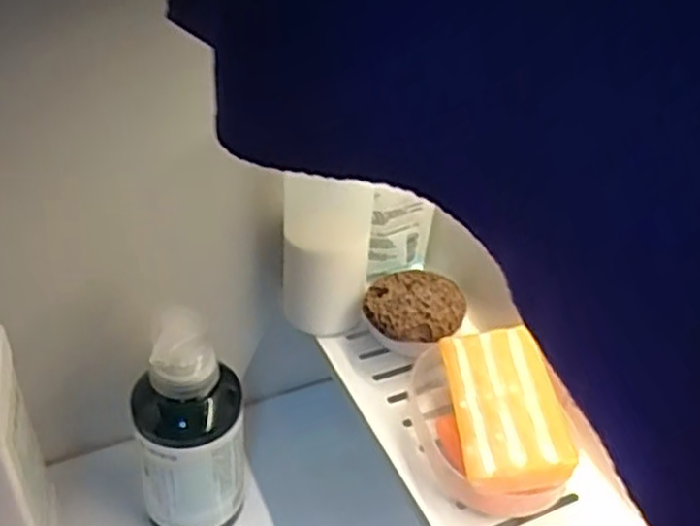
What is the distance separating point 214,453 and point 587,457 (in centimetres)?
23.3

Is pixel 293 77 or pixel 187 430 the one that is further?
pixel 187 430

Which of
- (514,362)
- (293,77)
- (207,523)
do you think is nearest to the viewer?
(293,77)

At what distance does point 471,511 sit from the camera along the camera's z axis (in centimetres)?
42.1

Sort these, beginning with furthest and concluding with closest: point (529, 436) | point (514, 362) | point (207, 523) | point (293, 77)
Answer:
point (207, 523) → point (514, 362) → point (529, 436) → point (293, 77)

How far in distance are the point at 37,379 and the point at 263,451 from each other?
0.614 ft

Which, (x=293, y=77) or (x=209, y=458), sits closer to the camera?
(x=293, y=77)

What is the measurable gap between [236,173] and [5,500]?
0.248 metres

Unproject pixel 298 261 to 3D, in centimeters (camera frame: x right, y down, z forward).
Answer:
(-3.6, -0.1, 51.0)

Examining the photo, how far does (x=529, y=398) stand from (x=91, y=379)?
1.118 ft

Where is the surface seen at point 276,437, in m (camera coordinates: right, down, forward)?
(-0.062, 0.146, 0.612)

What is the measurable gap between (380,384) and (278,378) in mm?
149

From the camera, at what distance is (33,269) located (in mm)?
608

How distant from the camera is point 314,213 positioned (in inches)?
19.18

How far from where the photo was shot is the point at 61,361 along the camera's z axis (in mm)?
568

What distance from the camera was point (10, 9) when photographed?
13.70 inches

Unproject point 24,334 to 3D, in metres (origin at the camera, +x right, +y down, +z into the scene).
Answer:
(-0.246, 0.054, 0.550)

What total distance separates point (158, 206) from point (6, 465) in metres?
0.233

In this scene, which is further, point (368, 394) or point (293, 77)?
point (368, 394)

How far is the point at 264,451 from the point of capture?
1.978 ft

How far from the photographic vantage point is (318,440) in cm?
60.1

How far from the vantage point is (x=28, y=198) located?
0.548 m

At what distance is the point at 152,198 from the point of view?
55.5 centimetres
